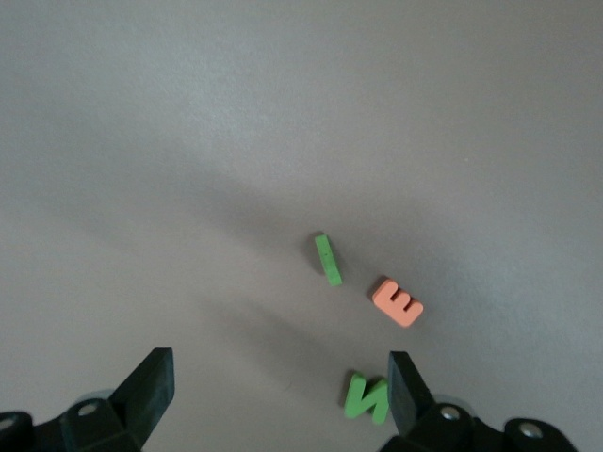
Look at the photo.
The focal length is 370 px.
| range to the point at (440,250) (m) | 0.259 |
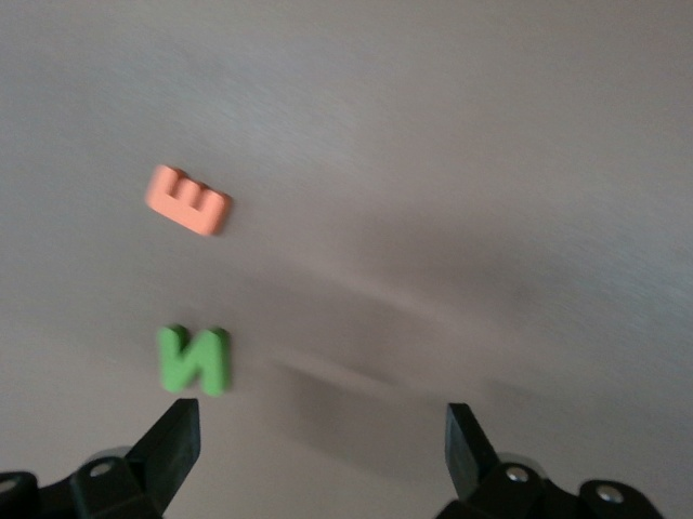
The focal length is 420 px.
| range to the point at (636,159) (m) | 0.160 |
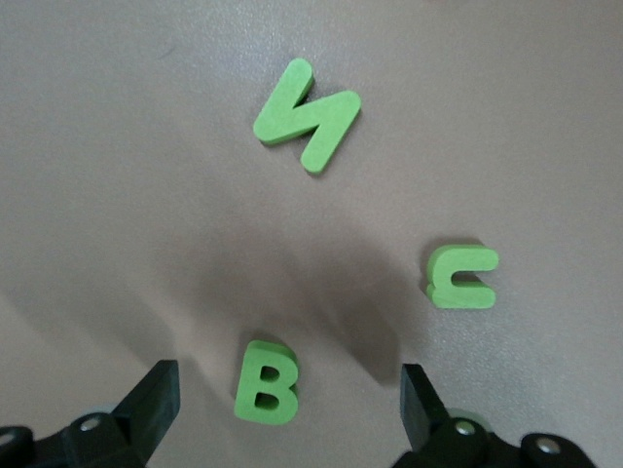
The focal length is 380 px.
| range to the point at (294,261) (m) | 0.151 |
